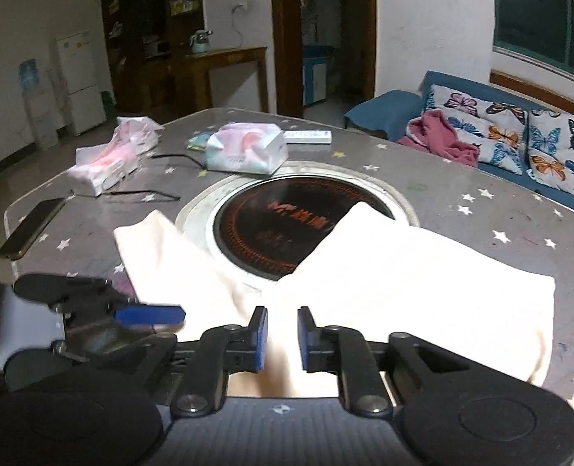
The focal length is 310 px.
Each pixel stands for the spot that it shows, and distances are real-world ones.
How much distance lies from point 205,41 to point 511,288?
2811mm

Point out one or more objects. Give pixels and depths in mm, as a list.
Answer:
- dark phone [31,228]: 375 mm

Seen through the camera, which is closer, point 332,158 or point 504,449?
point 504,449

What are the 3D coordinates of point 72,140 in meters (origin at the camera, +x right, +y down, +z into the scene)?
(-2.702, -1.187, 3.004)

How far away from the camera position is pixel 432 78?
1.541m

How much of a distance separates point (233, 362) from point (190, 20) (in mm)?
3405

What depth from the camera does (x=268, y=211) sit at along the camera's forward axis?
0.411 metres

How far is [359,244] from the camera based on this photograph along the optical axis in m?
0.340

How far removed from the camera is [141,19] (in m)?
2.824

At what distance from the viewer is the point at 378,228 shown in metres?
0.361

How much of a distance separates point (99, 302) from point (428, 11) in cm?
214.7

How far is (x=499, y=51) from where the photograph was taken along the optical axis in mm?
1511

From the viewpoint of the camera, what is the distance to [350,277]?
30.5 cm

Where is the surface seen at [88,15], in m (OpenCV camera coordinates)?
(-2.633, -2.930, 2.598)

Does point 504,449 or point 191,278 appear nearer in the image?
point 504,449

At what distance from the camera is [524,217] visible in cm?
38.4

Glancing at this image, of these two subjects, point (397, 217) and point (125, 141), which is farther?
point (125, 141)

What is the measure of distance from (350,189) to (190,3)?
3.175 m
